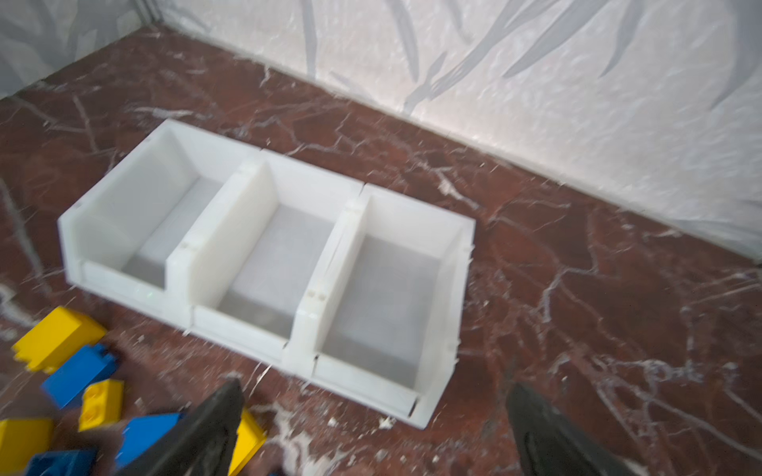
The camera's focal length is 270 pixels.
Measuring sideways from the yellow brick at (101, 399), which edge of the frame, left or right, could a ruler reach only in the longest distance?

Right.

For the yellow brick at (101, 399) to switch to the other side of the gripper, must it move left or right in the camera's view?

Right.

